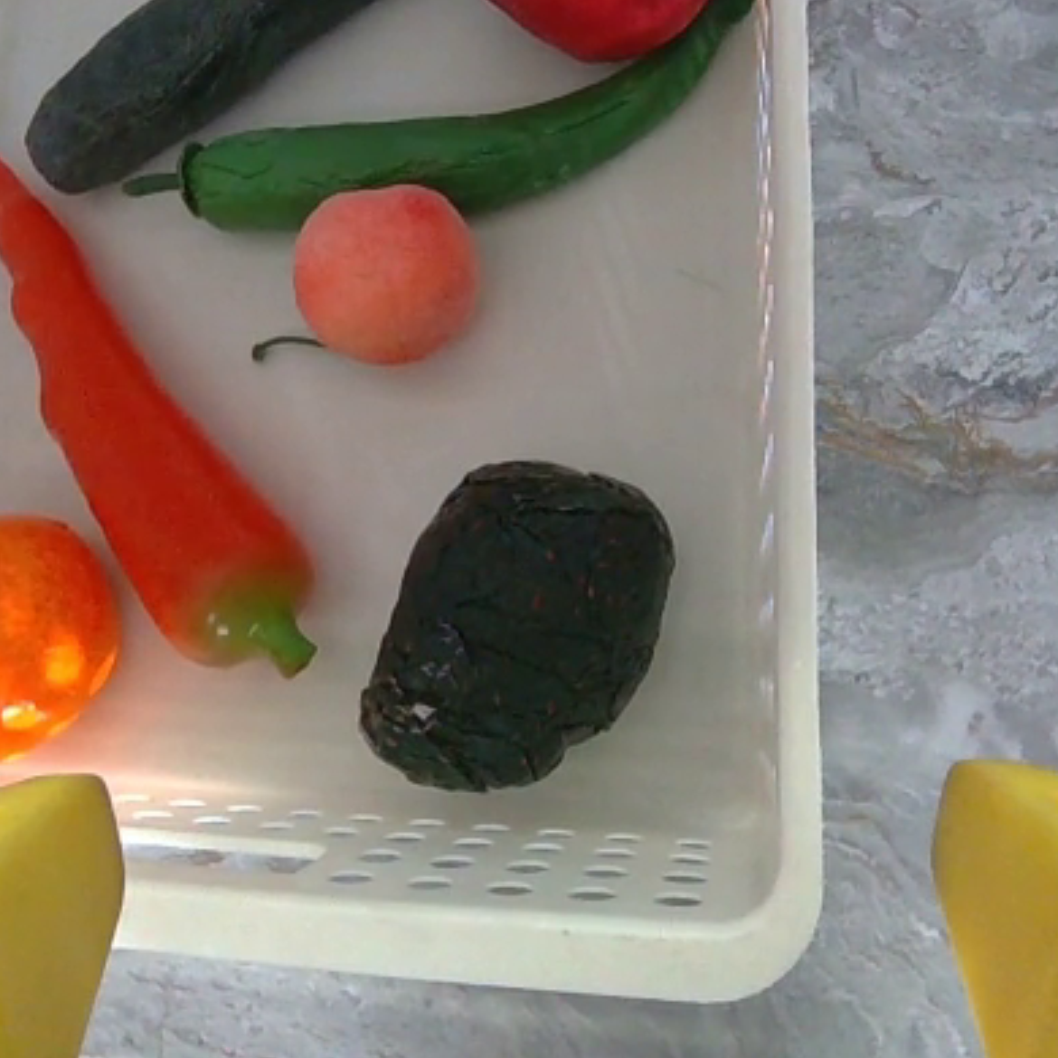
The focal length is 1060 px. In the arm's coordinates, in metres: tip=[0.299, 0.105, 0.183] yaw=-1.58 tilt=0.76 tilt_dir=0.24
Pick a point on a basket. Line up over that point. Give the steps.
Basket: pixel (788, 443)
Where the gripper would land: (688, 764)
Gap right in the picture ≈ 0.028 m
Gap up in the picture ≈ 0.054 m
Picture right, in the arm's axes = (cos(yaw), sin(yaw)) = (cos(-1.58), sin(-1.58)) = (-0.009, -1.000)
Picture up, in the arm's axes = (-sin(yaw), cos(yaw)) = (1.000, -0.009)
Move = gap right × picture right + gap up × picture up = 0.028 × (-0.009, -1.000) + 0.054 × (1.000, -0.009) = (0.054, -0.028) m
New position = tip + move = (0.299, 0.105) + (0.054, -0.028) = (0.353, 0.077) m
Distance to move = √(0.054² + (-0.028)²) = 0.061 m
Lined up before moving (within 0.02 m)? 0.061 ≥ 0.02, so no
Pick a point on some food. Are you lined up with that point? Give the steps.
Food: pixel (147, 457)
Where the gripper would land: (688, 764)
Gap right in the picture ≈ -0.127 m
Gap up in the picture ≈ 0.076 m
Picture right, in the arm's axes = (cos(yaw), sin(yaw)) = (cos(-1.58), sin(-1.58)) = (-0.009, -1.000)
Picture up, in the arm's axes = (-sin(yaw), cos(yaw)) = (1.000, -0.009)
Move = gap right × picture right + gap up × picture up = -0.127 × (-0.009, -1.000) + 0.076 × (1.000, -0.009) = (0.077, 0.126) m
New position = tip + move = (0.299, 0.105) + (0.077, 0.126) = (0.376, 0.231) m
Distance to move = √(0.077² + 0.126²) = 0.148 m
Lined up (within 0.02 m)? 0.148 ≥ 0.02, so no
